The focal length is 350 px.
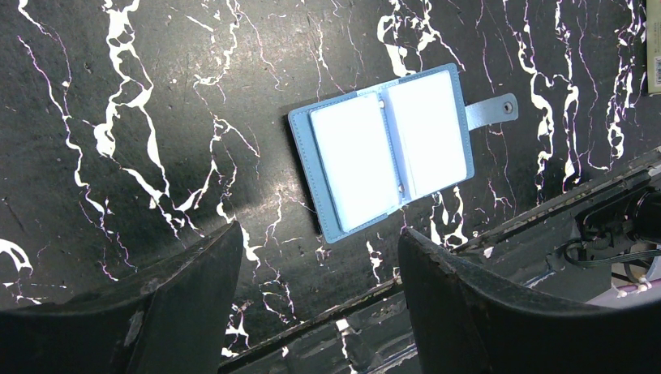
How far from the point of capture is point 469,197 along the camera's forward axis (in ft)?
1.09

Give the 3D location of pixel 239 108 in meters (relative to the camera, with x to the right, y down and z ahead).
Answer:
(-0.064, -0.055, 0.245)

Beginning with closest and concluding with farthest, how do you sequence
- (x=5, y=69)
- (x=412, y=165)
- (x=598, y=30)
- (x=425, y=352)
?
(x=425, y=352), (x=5, y=69), (x=412, y=165), (x=598, y=30)

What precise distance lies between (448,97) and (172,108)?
21.5 cm

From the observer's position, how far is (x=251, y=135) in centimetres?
25.1

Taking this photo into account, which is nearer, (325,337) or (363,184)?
(363,184)

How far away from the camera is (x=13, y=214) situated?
207 millimetres

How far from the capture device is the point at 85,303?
0.220 ft

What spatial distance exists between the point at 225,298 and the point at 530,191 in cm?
33.9

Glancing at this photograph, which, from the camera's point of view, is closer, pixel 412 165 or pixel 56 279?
pixel 56 279

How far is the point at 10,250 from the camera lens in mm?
209

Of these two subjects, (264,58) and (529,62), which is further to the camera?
(529,62)

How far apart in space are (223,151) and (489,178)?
24.7 cm

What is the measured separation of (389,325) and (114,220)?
0.808 feet

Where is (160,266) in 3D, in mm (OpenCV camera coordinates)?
(-47, 22, 97)

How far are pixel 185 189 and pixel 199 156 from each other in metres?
0.03

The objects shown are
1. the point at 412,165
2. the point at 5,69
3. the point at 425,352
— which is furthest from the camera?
the point at 412,165

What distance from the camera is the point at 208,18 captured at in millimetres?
229

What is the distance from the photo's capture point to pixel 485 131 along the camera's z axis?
12.87 inches

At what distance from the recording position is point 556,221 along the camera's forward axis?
38.5cm

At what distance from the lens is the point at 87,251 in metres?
0.22

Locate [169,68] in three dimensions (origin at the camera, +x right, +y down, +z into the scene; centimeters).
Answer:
(-10.5, -7.7, 22.5)

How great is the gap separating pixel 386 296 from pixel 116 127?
0.25 metres
